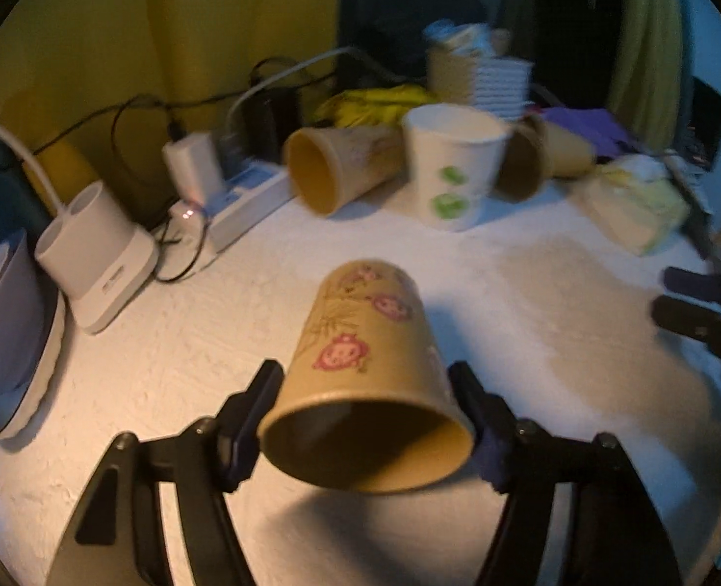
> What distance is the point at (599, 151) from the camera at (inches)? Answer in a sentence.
In camera coordinates, the point at (599, 151) has a depth of 10.6 inches.
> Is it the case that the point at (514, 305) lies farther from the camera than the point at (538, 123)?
No
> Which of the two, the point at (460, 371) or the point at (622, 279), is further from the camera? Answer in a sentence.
Of the point at (460, 371) and the point at (622, 279), the camera is farther from the point at (622, 279).
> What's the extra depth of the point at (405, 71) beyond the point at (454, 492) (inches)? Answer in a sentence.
Taking the point at (454, 492) as the reference, the point at (405, 71) is farther away by 9.5 inches.
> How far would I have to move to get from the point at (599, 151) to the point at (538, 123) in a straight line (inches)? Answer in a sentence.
Going straight from the point at (599, 151) to the point at (538, 123) covers 5.9 inches.
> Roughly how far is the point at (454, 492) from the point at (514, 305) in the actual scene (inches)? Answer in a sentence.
The real-world distance between the point at (454, 492) and the point at (514, 305) is approximately 4.6 inches.
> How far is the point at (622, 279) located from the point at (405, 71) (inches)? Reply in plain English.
Straight-line distance, the point at (622, 279) to the point at (405, 71): 15.4 inches.
